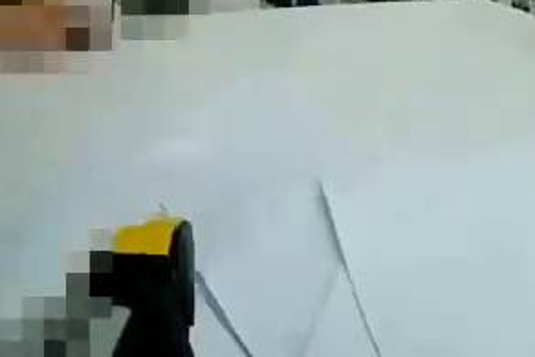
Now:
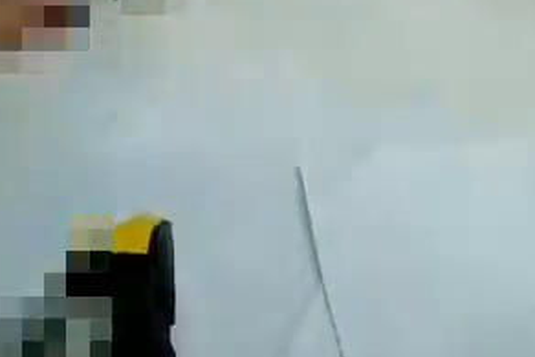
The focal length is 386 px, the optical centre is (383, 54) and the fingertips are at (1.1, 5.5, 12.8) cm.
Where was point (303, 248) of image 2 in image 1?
[322, 248]
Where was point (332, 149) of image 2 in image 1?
[336, 165]
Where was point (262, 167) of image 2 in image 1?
[275, 177]
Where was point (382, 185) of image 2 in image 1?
[382, 195]
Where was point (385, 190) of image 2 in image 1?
[385, 199]
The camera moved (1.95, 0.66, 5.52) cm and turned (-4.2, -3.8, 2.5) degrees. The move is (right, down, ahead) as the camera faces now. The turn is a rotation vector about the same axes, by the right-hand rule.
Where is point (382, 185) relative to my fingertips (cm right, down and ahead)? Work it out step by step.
In image 1: (382, 195)
Lens distortion: small
With the camera's turn undone = (382, 195) rotated by (4.2, 3.8, -2.5) degrees = (413, 163)
Parallax in x = 413 - 382 = 31 px
Pixels from centre = 413 - 383 = 30 px
Depth = (focal length × move right - pixels from centre × move ahead) / parallax = (386 × 1.95 - 30 × 5.52) / 31 = (752.7 - 165.6) / 31 = 587.1 / 31 = 18.9 cm
Right of the camera ≈ -0.1 cm
Down from the camera ≈ 6.7 cm
From the fingertips = (right, down, depth) - fingertips = (-0.1, 6.7, 18.9) - (1.1, 5.5, 12.8) = (-1.2, 1.2, 6.1) cm
Between the fingers? no
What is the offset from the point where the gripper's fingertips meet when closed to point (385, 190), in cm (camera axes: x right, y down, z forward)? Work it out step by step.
In image 1: (385, 199)
Lens distortion: small
With the camera's turn undone = (385, 199) rotated by (4.2, 3.8, -2.5) degrees = (416, 167)
Parallax in x = 416 - 385 = 31 px
Pixels from centre = 416 - 383 = 33 px
Depth = (focal length × move right - pixels from centre × move ahead) / parallax = (386 × 1.95 - 33 × 5.52) / 31 = (752.7 - 182.16) / 31 = 570.54 / 31 = 18.4 cm
Right of the camera ≈ 0.1 cm
Down from the camera ≈ 6.8 cm
From the fingertips = (right, down, depth) - fingertips = (0.1, 6.8, 18.4) - (1.1, 5.5, 12.8) = (-1.0, 1.3, 5.6) cm
Between the fingers? no
